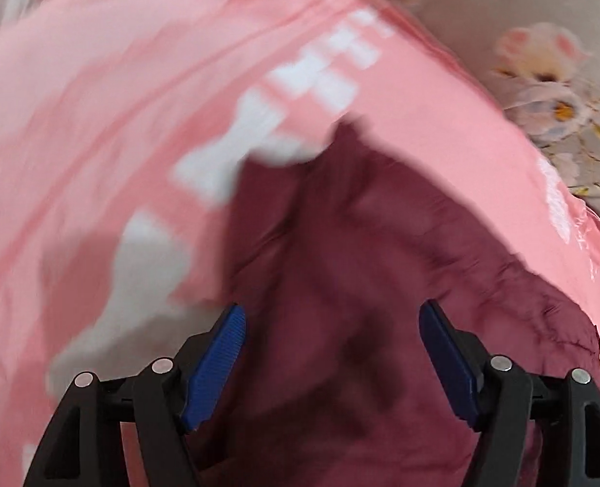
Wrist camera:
1. What depth does the camera see the spot at <520, 40> at? Tell me briefly.
I'd estimate 36.2 cm.
2. What depth does the camera see the spot at <78, 279> at? Tell me briefly.
I'd estimate 12.5 cm.
3. What depth does the camera see the spot at <514, 60> at? Tell me briefly.
I'd estimate 41.1 cm.
